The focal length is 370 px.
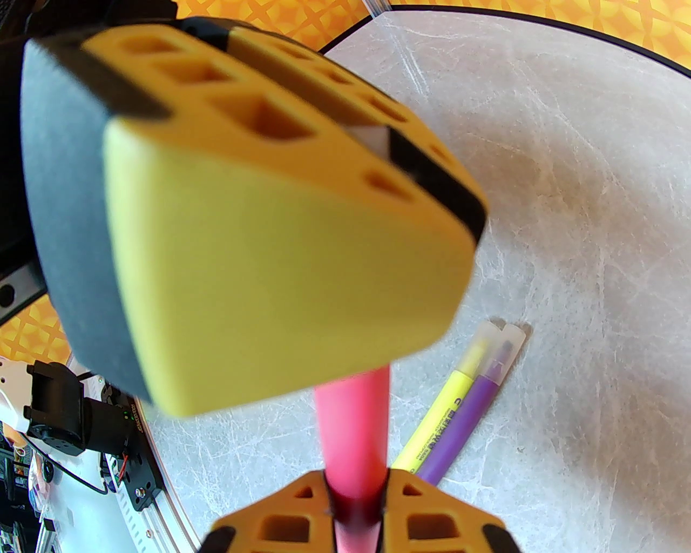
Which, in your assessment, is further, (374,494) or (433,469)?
(433,469)

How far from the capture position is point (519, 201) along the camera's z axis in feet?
0.799

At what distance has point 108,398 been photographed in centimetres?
37.2

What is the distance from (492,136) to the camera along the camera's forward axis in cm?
28.0

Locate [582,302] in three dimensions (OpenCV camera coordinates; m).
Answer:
(0.148, 0.003, 0.194)

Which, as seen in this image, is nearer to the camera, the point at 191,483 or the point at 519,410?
the point at 519,410

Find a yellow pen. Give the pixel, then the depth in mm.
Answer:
(438, 415), 200 mm

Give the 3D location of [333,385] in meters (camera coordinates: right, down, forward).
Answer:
(-0.003, 0.016, 0.067)

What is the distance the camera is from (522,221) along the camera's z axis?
0.237 meters

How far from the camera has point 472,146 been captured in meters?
0.285

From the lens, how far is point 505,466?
0.180m

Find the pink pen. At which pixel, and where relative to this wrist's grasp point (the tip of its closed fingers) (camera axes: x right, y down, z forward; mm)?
(356, 421), offset (-1, -25, -21)

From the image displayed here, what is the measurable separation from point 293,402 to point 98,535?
1.334ft

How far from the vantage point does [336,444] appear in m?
0.072

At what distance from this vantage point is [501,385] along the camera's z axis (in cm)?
20.2

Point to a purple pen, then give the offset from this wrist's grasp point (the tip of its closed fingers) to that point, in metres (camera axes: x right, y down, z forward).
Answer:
(463, 424), offset (0.064, 0.023, 0.102)

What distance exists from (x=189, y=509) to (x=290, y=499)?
28.1 cm

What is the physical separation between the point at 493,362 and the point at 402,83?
33.9cm

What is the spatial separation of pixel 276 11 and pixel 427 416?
64.8cm

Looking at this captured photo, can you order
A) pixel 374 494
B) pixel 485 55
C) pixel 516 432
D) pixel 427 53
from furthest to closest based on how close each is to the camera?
pixel 427 53, pixel 485 55, pixel 516 432, pixel 374 494
